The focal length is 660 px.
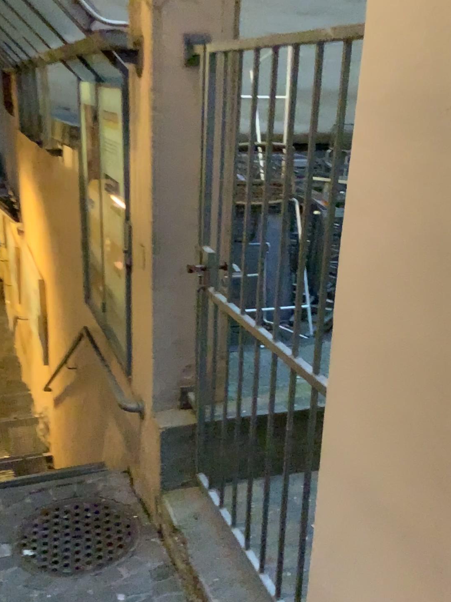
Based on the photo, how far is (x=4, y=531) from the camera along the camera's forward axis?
2786mm

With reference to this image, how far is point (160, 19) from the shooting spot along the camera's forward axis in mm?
2329

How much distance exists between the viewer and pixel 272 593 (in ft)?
7.06

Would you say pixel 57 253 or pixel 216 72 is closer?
pixel 216 72

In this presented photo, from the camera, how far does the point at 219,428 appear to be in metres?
2.74

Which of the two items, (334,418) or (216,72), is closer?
(334,418)

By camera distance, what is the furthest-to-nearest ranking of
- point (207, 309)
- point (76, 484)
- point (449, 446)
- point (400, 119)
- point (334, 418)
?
point (76, 484) > point (207, 309) > point (334, 418) > point (400, 119) > point (449, 446)

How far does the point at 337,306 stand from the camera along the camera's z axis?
124 cm

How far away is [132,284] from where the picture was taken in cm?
286

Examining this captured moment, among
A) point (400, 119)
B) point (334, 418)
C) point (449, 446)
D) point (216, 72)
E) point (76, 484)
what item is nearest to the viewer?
point (449, 446)

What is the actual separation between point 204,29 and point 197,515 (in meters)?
1.85

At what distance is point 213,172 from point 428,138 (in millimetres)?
1468

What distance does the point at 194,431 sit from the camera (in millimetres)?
2774

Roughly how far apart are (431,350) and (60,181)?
3.86 metres

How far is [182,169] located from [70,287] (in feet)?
7.69

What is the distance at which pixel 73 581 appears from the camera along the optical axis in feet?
8.23

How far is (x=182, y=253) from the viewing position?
2548mm

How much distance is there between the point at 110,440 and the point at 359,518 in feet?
8.55

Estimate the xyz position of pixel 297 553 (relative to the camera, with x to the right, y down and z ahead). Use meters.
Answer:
(0.24, 0.83, 2.17)

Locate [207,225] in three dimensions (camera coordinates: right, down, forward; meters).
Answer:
(-0.07, -0.28, 2.47)

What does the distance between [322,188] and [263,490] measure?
3.67 ft

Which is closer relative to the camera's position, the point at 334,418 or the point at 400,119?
the point at 400,119

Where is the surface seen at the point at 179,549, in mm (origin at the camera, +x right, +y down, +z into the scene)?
(-180, 966, 2534)
